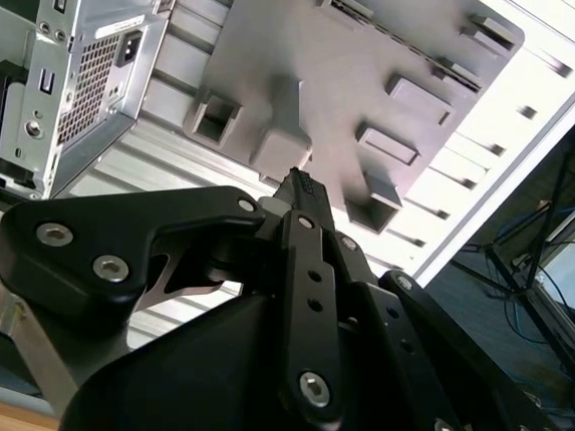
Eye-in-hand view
Report the depth value at the spot at (x=523, y=267).
Answer:
About 139.9 cm
closer one? the spot at (x=455, y=147) / the spot at (x=18, y=366)
Answer:
The spot at (x=18, y=366)
How far from the camera would you say the spot at (x=310, y=233) is?
Answer:
About 11.9 cm
Could you check if the spot at (x=264, y=272) is closer to the camera than 7 cm? (Y/N)
Answer:
N
